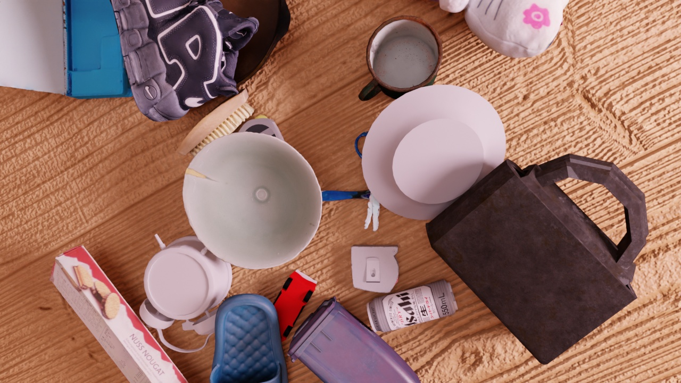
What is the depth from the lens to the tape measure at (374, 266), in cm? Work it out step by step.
Opposite edges: (351, 269), (398, 269)
True size across the line of sight ≈ 6.1 cm
Size in the image = 398 − 351 = 47 px
Focal length ≈ 490 px
Distance from the camera = focal length × true size / size in the image = 490 × 6.1 / 47 = 63.6 cm
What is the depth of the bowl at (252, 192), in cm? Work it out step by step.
Opposite edges: (183, 200), (322, 200)
True size across the line of sight ≈ 17.7 cm
Size in the image = 322 − 183 = 139 px
Distance from the camera = focal length × true size / size in the image = 490 × 17.7 / 139 = 62.4 cm
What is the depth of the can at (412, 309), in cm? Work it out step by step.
Opposite edges: (368, 318), (454, 295)
True size across the line of sight ≈ 11.0 cm
Size in the image = √((454 − 368)² + (318 − 295)²) = 89 px
Distance from the camera = focal length × true size / size in the image = 490 × 11.0 / 89 = 60.6 cm
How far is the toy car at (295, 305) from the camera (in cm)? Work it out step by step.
Opposite edges: (316, 281), (281, 340)
True size across the line of sight ≈ 9.1 cm
Size in the image = √((316 − 281)² + (340 − 281)²) = 69 px
Distance from the camera = focal length × true size / size in the image = 490 × 9.1 / 69 = 64.6 cm
